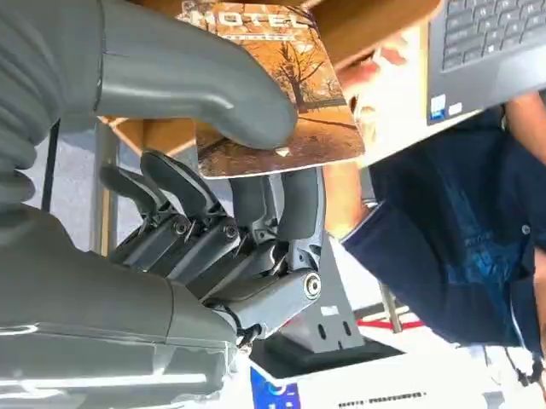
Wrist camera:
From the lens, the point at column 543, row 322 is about 50.8 cm away.
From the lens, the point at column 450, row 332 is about 55.8 cm away.
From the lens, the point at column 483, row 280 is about 54.6 cm away.
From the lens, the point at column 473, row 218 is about 58.5 cm away.
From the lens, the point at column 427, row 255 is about 56.4 cm away.
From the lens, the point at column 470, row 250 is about 56.3 cm away.
